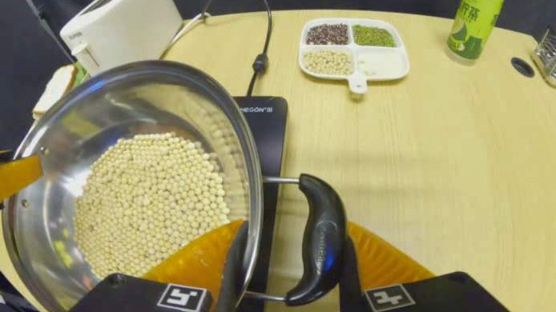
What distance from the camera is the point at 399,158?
0.263m

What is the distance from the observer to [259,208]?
13.1 cm

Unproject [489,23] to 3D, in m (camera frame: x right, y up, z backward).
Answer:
(0.300, 0.198, -0.221)

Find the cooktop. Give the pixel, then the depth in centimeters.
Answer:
[265, 126], 23.8 centimeters

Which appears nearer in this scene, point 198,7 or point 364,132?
point 364,132

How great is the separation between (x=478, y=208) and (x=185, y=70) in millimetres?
328

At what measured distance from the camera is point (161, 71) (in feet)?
0.618

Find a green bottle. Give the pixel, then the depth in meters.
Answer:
[474,11], 0.219 meters

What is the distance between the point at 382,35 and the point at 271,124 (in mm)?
274

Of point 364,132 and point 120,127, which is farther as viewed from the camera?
point 364,132

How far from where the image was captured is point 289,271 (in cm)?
22.0

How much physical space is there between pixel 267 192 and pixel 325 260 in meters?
0.107

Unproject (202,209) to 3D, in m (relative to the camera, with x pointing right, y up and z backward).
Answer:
(-0.062, -0.051, -0.203)

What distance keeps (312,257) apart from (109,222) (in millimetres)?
205

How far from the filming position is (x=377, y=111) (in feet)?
0.977

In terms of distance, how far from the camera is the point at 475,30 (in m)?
0.244

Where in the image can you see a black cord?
[261, 62]

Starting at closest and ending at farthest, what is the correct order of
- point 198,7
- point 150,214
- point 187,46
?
point 150,214
point 187,46
point 198,7

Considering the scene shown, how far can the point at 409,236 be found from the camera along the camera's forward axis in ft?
0.722

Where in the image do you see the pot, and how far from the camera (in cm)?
(89,120), 22.2 cm

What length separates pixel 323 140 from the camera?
0.955 ft
